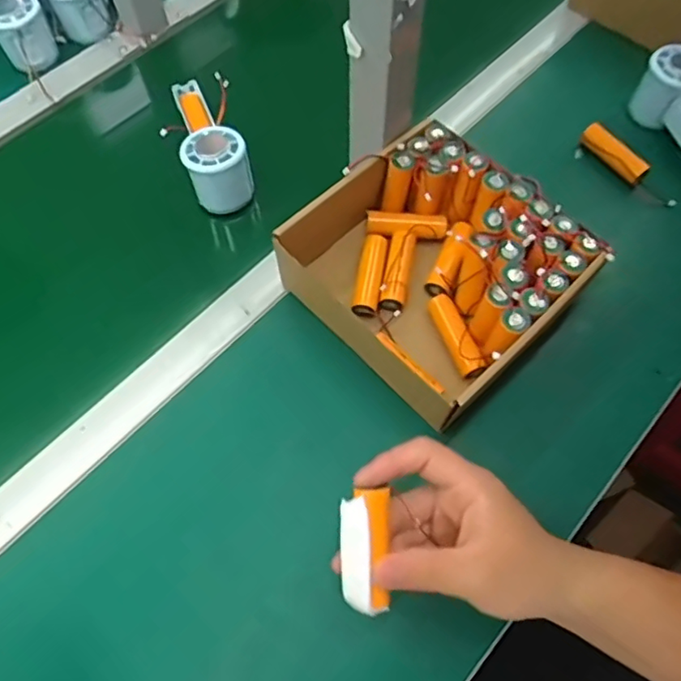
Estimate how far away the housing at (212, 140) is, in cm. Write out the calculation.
Endpoints: (191, 79), (231, 213)
Real span ≈ 13.3 cm
Apparent span = sqrt((231 - 191)^2 + (213 - 79)^2) = 140 px
Focal length ≈ 580 px
Depth = focal length * real span / apparent span = 580 * 13.3 / 140 = 55.1 cm
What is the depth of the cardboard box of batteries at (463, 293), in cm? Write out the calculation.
Endpoints: (355, 164), (541, 337)
Real span ≈ 20.7 cm
Apparent span = sqrt((541 - 355)^2 + (337 - 164)^2) = 254 px
Depth = focal length * real span / apparent span = 580 * 20.7 / 254 = 47.3 cm
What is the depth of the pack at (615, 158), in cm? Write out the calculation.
Endpoints: (585, 129), (643, 178)
Real span ≈ 7.4 cm
Apparent span = sqrt((643 - 585)^2 + (178 - 129)^2) = 76 px
Depth = focal length * real span / apparent span = 580 * 7.4 / 76 = 56.5 cm
